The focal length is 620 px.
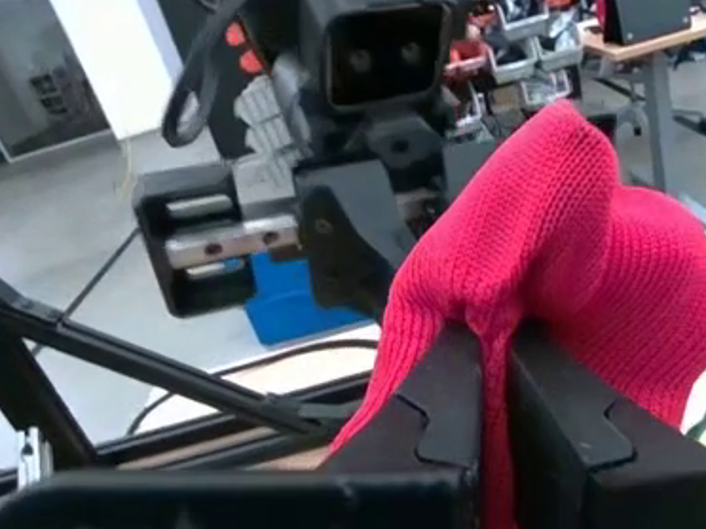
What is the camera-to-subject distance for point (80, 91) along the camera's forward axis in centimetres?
518.6

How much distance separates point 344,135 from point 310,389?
17.59 inches

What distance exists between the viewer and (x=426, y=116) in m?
0.235

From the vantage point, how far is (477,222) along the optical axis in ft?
0.321

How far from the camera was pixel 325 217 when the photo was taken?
0.215 m

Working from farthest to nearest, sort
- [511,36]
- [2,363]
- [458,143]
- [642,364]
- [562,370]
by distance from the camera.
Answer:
[511,36], [2,363], [458,143], [642,364], [562,370]

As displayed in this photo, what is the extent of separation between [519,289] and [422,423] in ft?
0.116

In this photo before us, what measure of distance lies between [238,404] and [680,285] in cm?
51.9

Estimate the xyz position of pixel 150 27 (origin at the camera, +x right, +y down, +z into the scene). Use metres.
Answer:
(-1.583, -1.882, 4.957)

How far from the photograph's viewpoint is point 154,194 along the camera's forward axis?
0.749ft

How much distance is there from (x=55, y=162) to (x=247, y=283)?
5.830 metres

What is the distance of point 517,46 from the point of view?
1962 millimetres

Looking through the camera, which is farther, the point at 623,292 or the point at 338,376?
the point at 338,376

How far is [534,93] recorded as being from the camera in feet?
6.564

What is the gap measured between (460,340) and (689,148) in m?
3.273

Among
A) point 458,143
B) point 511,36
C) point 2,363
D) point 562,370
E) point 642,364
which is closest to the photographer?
point 562,370

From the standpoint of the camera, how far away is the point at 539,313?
97mm

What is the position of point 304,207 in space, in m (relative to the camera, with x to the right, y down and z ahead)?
(-0.016, -0.020, 0.214)

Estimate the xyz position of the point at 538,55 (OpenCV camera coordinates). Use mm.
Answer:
(613, -690, 1936)

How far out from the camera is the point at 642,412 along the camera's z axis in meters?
0.067

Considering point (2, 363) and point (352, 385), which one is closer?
point (2, 363)

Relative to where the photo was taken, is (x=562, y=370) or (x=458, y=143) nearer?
(x=562, y=370)

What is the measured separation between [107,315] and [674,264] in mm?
3340
